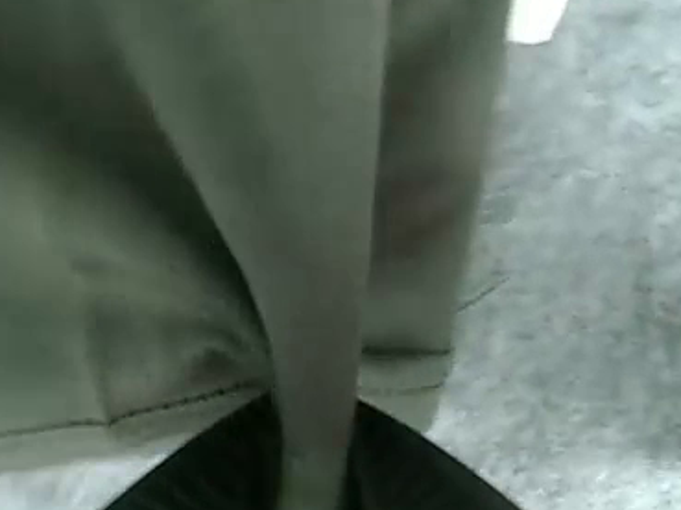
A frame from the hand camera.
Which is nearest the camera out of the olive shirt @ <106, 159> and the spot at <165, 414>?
the olive shirt @ <106, 159>
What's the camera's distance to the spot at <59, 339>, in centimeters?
13.7 cm
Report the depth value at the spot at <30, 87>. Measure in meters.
0.119 m
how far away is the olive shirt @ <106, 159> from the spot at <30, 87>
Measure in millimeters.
14 mm
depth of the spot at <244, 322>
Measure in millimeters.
144 mm
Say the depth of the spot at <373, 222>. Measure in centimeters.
14.2 cm
